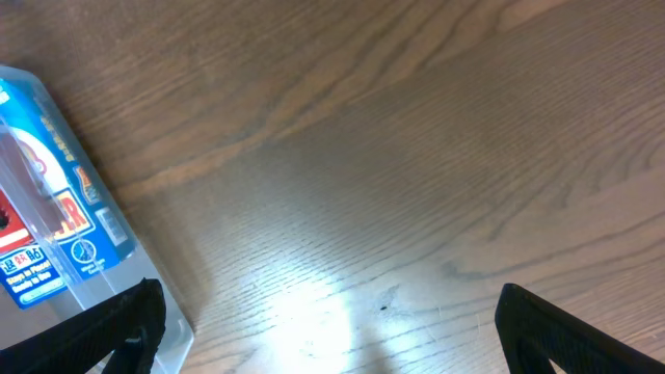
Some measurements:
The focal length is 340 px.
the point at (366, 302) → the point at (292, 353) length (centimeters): 9.6
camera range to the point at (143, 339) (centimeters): 8.5
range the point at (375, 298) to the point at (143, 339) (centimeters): 28.4
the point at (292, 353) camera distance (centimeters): 35.3
